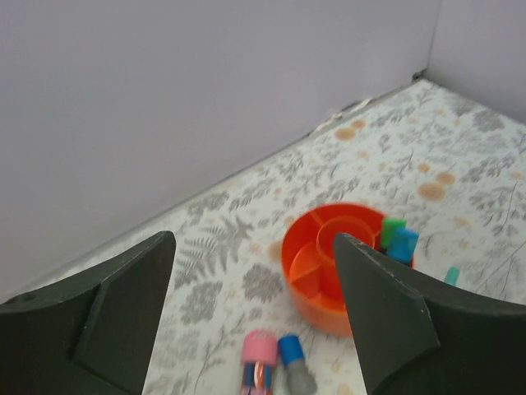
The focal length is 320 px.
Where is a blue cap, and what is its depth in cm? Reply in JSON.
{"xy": [291, 351], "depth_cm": 37.6}
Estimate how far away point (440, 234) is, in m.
0.47
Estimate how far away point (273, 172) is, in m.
0.61
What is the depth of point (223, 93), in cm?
53.5
